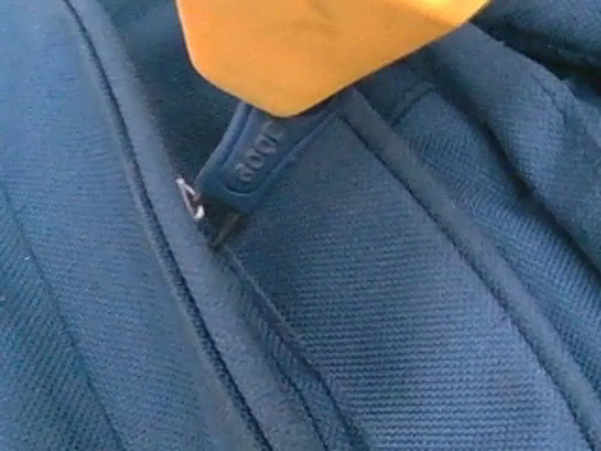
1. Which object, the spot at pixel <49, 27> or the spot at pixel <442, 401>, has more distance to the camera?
the spot at pixel <49, 27>
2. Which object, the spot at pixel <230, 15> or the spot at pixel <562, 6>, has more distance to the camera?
the spot at pixel <562, 6>
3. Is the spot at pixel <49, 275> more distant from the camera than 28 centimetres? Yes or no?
no
